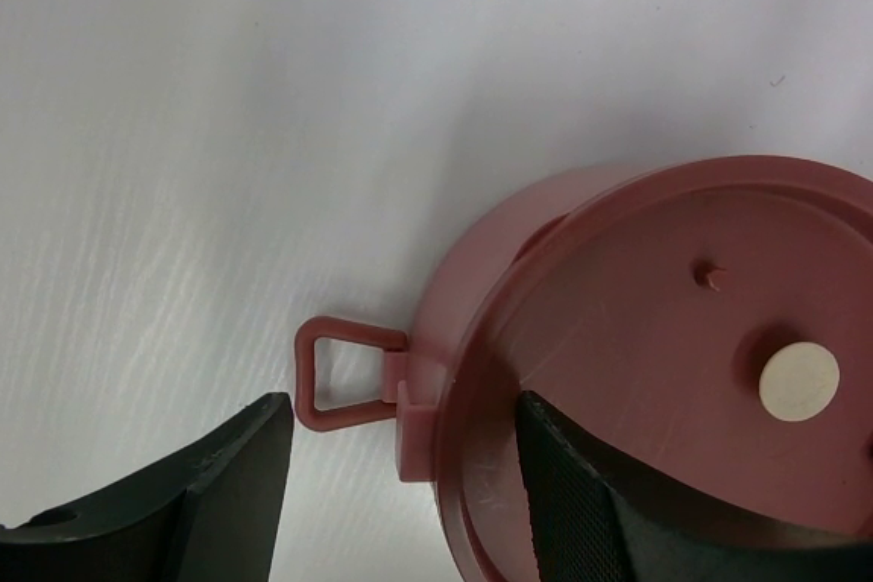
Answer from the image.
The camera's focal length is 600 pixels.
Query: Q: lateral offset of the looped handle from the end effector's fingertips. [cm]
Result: Left 0.2 cm.
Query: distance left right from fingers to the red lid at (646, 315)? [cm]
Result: Right 6.1 cm.
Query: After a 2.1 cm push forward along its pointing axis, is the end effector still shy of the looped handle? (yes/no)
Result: Yes.
